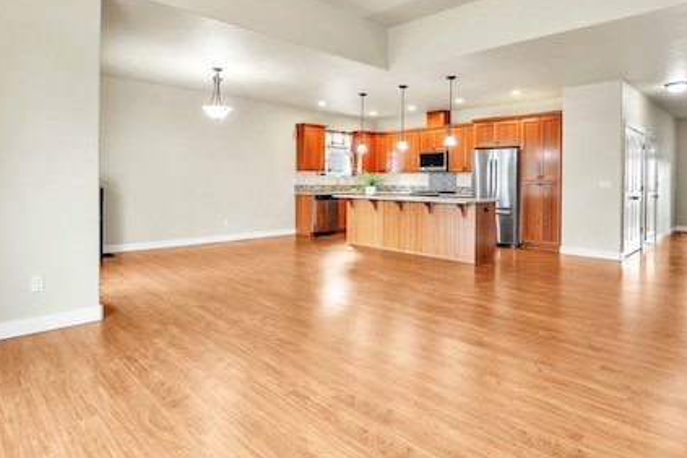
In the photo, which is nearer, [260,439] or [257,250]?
[260,439]

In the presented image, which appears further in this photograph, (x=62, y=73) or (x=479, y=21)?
(x=479, y=21)

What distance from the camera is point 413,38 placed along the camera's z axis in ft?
16.8

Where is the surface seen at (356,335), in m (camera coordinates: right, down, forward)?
(0.12, 0.77, 3.21)

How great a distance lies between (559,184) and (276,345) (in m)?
5.75

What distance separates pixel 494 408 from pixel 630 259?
537 centimetres

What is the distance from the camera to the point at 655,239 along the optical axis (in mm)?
7859

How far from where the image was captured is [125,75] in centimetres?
659

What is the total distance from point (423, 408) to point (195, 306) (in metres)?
2.56

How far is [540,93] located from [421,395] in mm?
6243

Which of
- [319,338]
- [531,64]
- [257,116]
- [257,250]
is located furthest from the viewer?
[257,116]

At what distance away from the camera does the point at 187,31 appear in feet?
14.0

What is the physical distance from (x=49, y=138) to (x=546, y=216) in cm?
679

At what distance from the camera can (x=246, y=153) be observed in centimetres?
837

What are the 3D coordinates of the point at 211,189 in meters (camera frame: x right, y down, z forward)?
(-2.38, -0.79, 8.00)

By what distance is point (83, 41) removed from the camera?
334 cm

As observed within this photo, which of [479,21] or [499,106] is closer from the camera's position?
[479,21]

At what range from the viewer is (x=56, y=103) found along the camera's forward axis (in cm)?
329

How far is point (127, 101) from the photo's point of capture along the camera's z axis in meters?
6.89

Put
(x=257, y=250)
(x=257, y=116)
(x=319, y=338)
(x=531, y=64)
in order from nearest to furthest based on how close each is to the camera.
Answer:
(x=319, y=338)
(x=531, y=64)
(x=257, y=250)
(x=257, y=116)

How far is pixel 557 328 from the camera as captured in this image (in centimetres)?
321

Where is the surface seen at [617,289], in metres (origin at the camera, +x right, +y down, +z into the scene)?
(2.95, 0.64, 4.30)

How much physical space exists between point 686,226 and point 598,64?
7.20 metres
